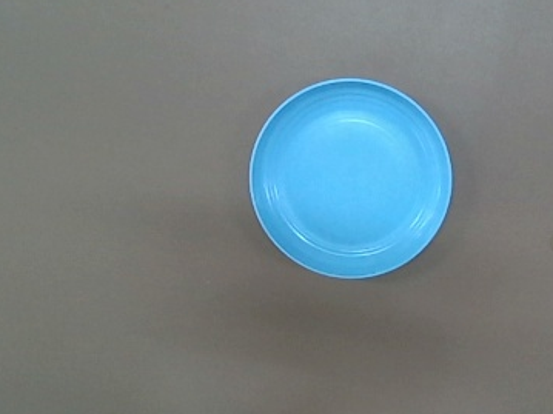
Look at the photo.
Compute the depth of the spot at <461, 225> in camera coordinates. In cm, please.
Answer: 59.3 cm.
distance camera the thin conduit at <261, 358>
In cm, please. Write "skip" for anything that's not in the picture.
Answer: skip
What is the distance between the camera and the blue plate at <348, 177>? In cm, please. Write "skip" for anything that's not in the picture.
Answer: 59.6 cm.
